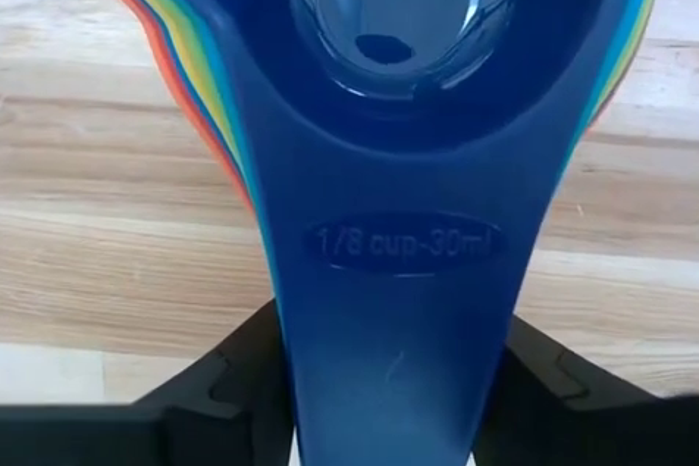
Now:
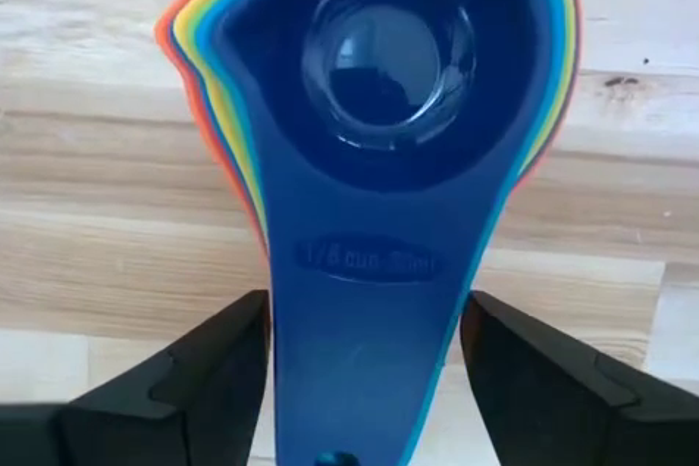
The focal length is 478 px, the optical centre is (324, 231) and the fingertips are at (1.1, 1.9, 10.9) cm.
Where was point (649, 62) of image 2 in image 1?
out of view
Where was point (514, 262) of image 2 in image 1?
[588, 267]
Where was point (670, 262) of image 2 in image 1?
out of view
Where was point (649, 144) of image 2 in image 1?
out of view
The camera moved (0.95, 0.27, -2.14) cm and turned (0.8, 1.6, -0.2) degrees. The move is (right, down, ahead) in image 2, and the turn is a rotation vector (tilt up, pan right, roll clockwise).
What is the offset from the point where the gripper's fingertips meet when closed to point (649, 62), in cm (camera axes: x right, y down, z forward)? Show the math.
In image 1: out of view, so can't triangulate
Depth ≈ 15.3 cm
Right of the camera = (x - centre x) × depth / focal length = (649 - 324) × 15.3 / 478 = 10.4 cm
Down from the camera = (y - centre y) × depth / focal length = (62 - 231) × 15.3 / 478 = -5.4 cm
Offset = (right, down, depth) - fingertips = (10.4, -5.4, 15.3) - (1.1, 1.9, 10.9) = (9.3, -7.3, 4.4) cm
Between the fingers? no
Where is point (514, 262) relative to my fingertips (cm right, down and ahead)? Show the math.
In image 1: (588, 267)
Lens distortion: small
Without the rotation = (588, 267) rotated by (-0.8, -1.6, 0.2) degrees = (571, 274)
Shift in x = 571 - 514 = 57 px
Pixels from centre = 571 - 324 = 247 px
Depth = (focal length × move right - pixels from centre × move ahead) / shift = (478 × 0.95 - 247 × (-2.14)) / 57 = (454.1 - (-528.58)) / 57 = 982.68 / 57 = 17.2 cm
Right of the camera = (x - centre x) × depth / focal length = (514 - 324) × 17.2 / 478 = 6.8 cm
Down from the camera = (y - centre y) × depth / focal length = (262 - 231) × 17.2 / 478 = 1.1 cm
Offset = (right, down, depth) - fingertips = (6.8, 1.1, 17.2) - (1.1, 1.9, 10.9) = (5.7, -0.8, 6.3) cm
Between the fingers? no
